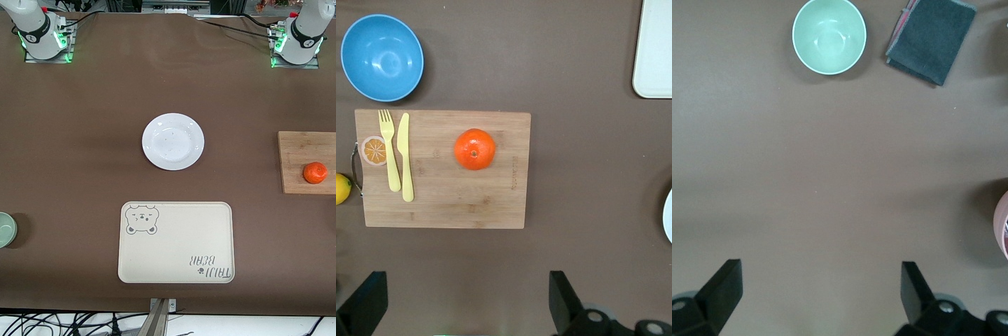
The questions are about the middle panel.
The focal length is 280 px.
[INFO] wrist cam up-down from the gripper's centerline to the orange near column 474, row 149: Up 7.5 cm
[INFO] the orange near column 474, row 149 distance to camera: 47.9 cm
